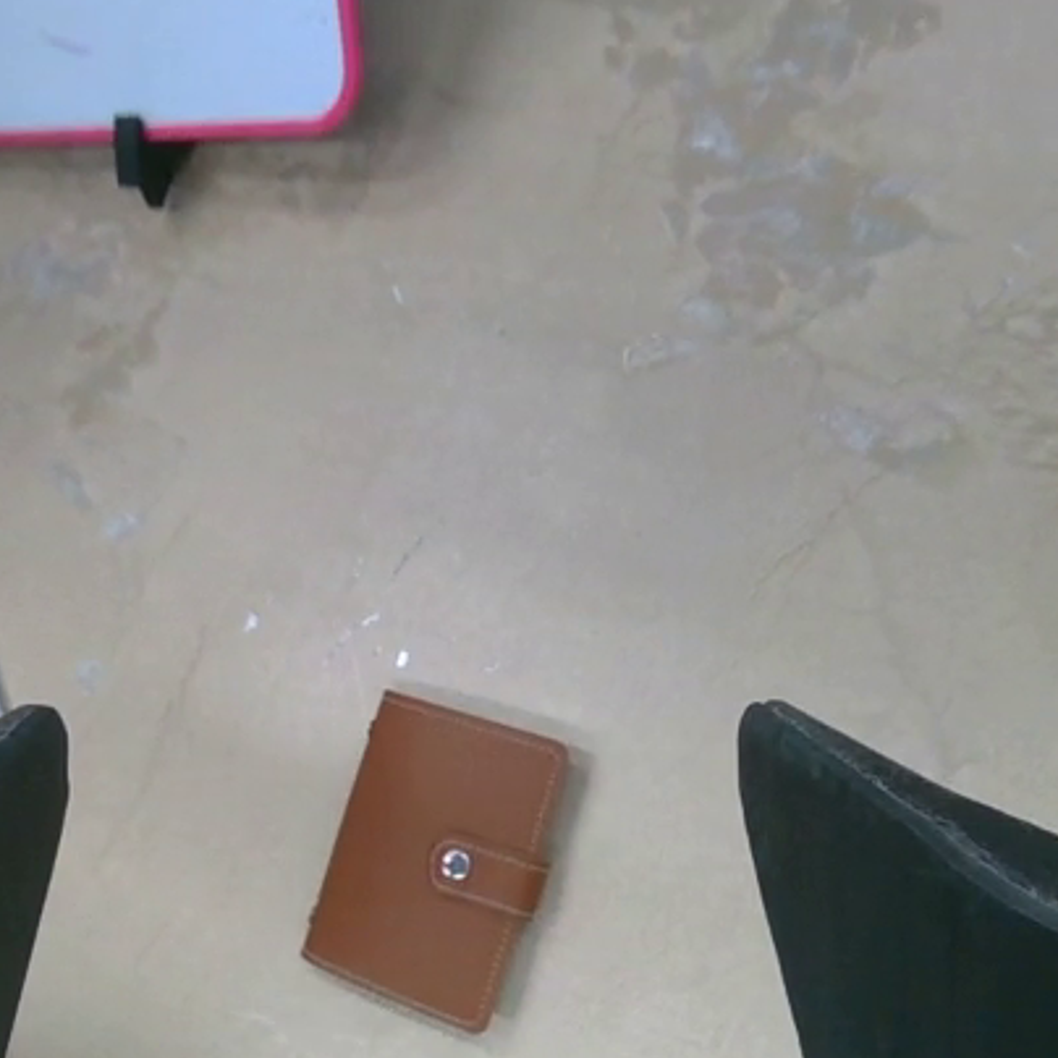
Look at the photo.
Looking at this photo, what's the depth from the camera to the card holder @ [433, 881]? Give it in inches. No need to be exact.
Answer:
16 in.
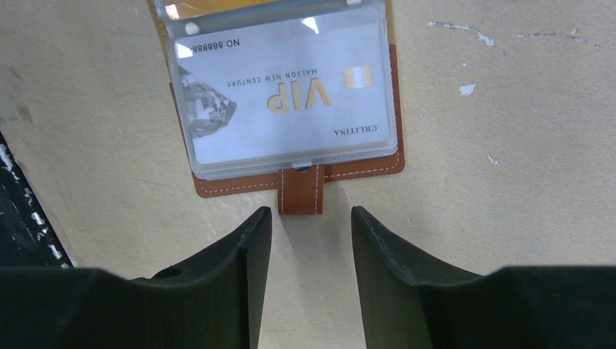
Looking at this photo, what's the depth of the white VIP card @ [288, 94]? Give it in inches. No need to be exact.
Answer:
5 in.
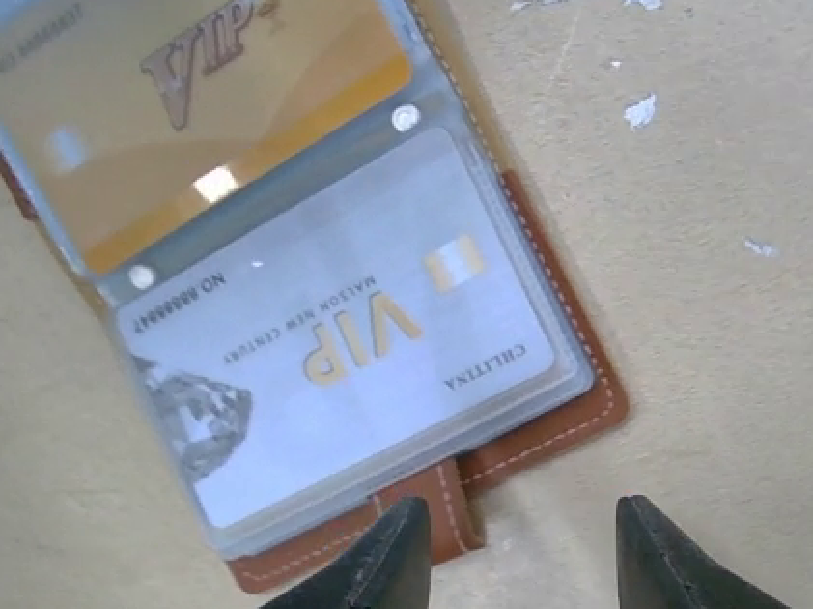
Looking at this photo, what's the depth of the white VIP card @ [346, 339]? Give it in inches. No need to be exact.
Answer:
7 in.
